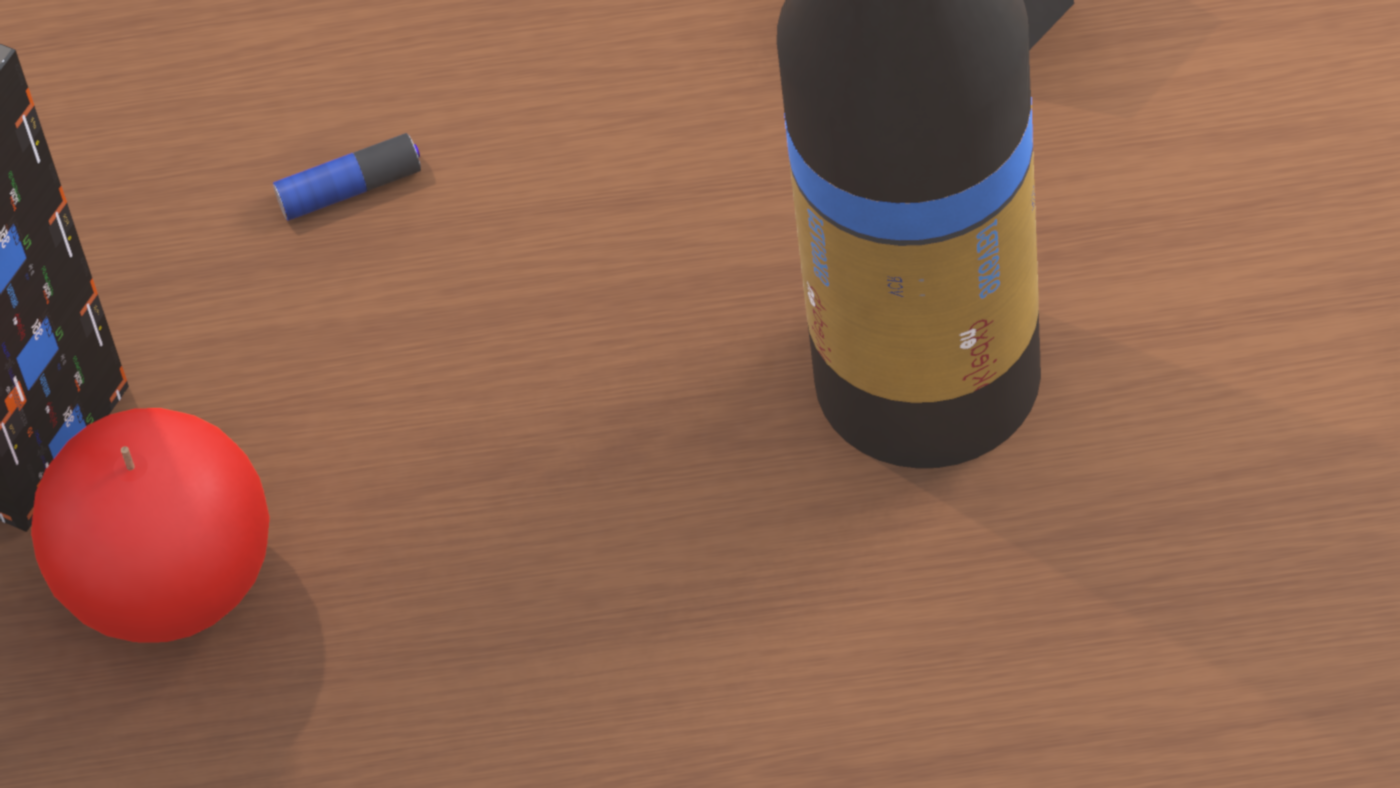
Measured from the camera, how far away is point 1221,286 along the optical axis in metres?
1.548

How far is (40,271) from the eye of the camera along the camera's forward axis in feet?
4.834

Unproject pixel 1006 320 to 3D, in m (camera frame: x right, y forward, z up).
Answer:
(0.098, 1.466, 0.023)

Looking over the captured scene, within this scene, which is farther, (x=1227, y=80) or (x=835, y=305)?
(x=1227, y=80)

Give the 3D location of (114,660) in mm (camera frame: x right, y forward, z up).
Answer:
(-191, 1503, -87)

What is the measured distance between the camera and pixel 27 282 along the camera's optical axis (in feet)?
4.817

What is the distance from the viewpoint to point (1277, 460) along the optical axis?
150.9cm

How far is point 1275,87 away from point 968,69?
0.263 metres

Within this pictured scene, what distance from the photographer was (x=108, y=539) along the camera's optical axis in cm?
145.3

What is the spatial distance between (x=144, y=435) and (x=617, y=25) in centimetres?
26.3

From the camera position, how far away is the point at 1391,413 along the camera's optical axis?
1.515 meters

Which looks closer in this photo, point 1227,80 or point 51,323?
point 51,323

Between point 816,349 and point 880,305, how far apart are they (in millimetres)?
63

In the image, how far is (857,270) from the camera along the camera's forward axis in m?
1.431

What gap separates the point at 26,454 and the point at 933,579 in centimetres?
30.1

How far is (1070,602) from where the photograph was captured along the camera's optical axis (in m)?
1.486

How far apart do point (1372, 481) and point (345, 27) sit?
1.331ft

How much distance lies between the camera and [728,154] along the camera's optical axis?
1.596 meters

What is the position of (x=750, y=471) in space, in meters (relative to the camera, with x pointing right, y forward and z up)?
(0.017, 1.523, -0.026)

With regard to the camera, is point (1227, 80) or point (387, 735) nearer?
point (387, 735)

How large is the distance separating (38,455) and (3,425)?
3.3 cm
